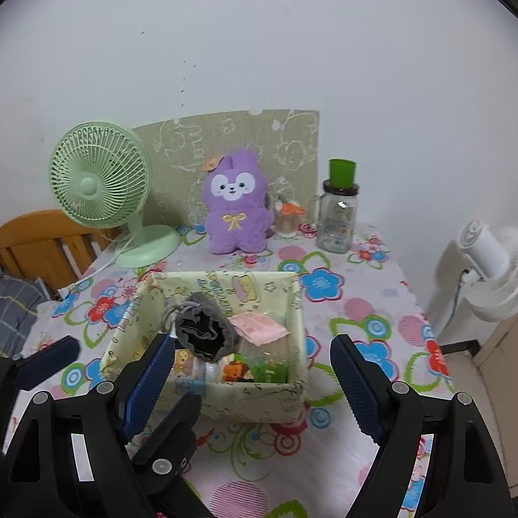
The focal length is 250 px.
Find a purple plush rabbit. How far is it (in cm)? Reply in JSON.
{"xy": [236, 207], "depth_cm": 47.3}
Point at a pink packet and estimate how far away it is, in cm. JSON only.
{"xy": [258, 326], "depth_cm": 25.9}
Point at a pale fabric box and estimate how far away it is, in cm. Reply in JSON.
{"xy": [254, 403], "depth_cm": 18.7}
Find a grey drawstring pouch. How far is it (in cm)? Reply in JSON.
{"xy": [206, 330], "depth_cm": 23.9}
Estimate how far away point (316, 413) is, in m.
0.242
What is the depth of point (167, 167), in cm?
54.1
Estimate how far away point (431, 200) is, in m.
0.518
